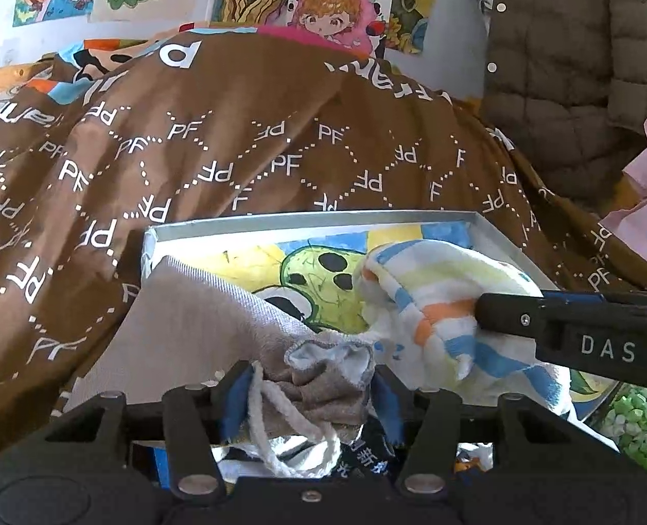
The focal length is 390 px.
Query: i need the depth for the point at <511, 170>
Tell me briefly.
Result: Looks like 18.7 in.
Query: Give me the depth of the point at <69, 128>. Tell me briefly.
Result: Estimated at 13.8 in.
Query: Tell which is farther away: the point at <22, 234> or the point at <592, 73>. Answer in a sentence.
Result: That's the point at <592, 73>.
